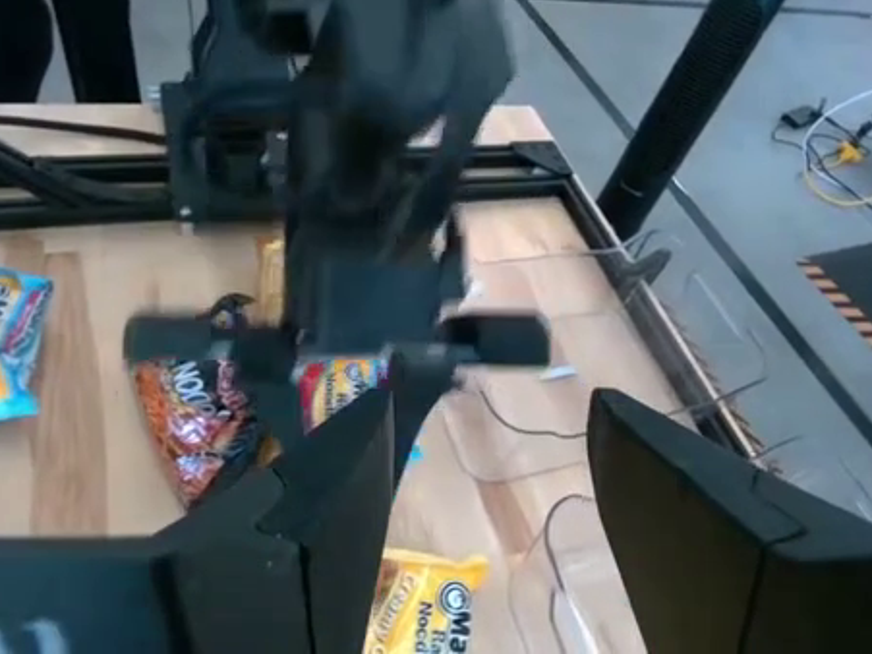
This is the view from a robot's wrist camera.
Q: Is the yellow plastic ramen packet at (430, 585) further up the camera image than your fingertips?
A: no
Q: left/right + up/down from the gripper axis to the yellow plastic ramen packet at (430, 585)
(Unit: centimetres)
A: left by 1.8; down by 26.3
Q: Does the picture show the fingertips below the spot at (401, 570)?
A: no
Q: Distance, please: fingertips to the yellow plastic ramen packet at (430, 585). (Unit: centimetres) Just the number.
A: 34.9
